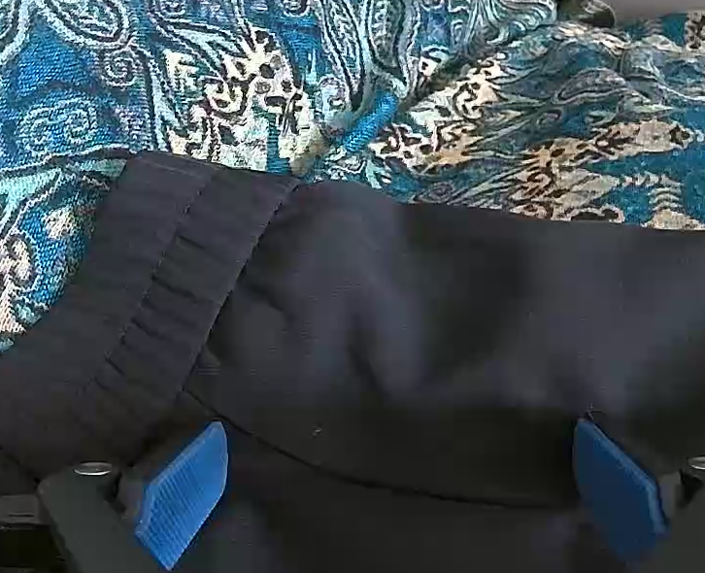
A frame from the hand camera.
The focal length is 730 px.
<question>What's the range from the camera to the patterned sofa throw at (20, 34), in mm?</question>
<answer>202 millimetres.</answer>
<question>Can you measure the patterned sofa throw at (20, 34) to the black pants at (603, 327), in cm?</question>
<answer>19.0 centimetres.</answer>
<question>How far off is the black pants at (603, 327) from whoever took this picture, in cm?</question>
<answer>16.0 centimetres.</answer>
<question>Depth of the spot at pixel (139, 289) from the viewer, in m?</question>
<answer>0.174 metres.</answer>
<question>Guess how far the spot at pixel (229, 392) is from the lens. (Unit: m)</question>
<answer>0.159 metres.</answer>
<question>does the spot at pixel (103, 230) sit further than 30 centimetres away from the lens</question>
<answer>No.</answer>
